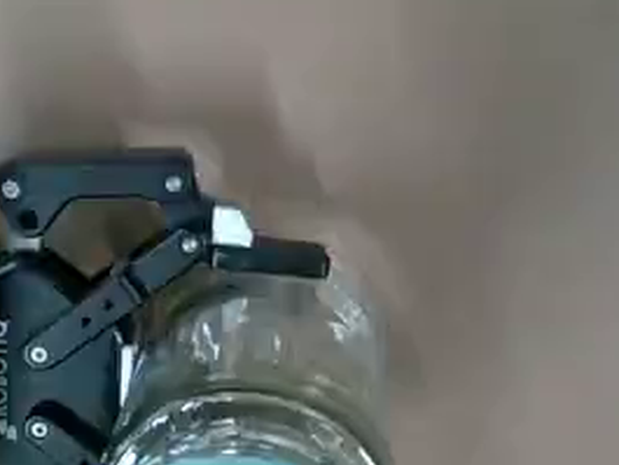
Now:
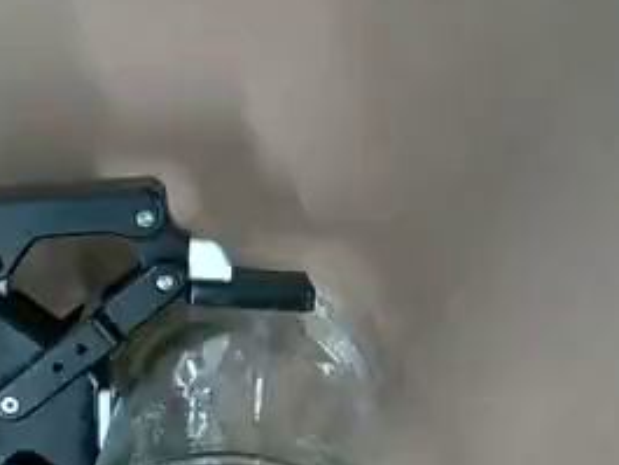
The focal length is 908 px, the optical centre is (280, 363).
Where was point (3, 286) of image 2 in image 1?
[37, 243]
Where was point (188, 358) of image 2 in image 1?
[205, 319]
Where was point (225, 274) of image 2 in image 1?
[246, 241]
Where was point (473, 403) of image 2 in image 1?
[475, 378]
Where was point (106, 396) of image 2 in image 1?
[129, 351]
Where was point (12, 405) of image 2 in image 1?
[41, 355]
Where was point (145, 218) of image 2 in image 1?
[174, 184]
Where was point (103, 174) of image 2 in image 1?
[135, 142]
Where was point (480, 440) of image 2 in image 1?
[480, 414]
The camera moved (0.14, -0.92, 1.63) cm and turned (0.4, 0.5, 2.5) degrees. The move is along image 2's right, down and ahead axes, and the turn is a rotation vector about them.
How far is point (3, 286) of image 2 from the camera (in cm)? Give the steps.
Match in image 1: (37, 243)
Lens distortion: small
With the camera's turn undone = (37, 243) rotated by (-0.4, -0.5, -2.5) degrees = (24, 260)
Parallax in y = 260 - 286 = -26 px
Pixels from centre = 260 - 363 = -103 px
Depth = (focal length · move down - pixels from centre · move ahead) / parallax = (908 · (-0.92) - (-103) · 1.63) / (-26) = (-835.36 - (-167.89)) / (-26) = -667.47 / (-26) = 25.7 cm
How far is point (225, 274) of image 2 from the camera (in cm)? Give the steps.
Match in image 1: (246, 241)
Lens distortion: small
With the camera's turn undone = (246, 241) rotated by (-0.4, -0.5, -2.5) degrees = (233, 249)
Parallax in y = 249 - 274 = -25 px
Pixels from centre = 249 - 363 = -114 px
Depth = (focal length · move down - pixels from centre · move ahead) / parallax = (908 · (-0.92) - (-114) · 1.63) / (-25) = (-835.36 - (-185.82)) / (-25) = -649.54 / (-25) = 26.0 cm
